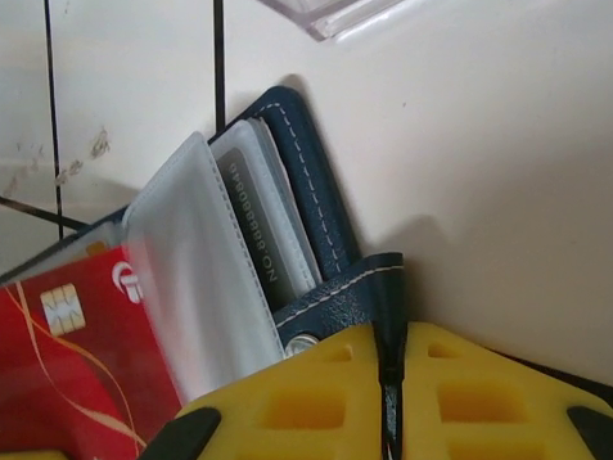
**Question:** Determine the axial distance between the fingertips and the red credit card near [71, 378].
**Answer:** 2.2 centimeters.

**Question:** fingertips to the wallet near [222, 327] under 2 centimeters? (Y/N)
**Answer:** N.

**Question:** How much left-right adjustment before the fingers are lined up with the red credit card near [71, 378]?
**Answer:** 8.1 centimeters left.

